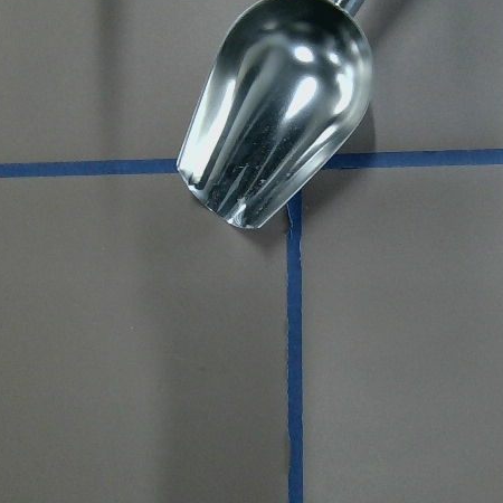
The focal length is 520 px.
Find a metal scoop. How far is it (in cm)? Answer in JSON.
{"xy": [288, 86], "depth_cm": 32.2}
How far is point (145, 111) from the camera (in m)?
0.358
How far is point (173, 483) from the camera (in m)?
0.348
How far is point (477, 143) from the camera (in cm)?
33.3
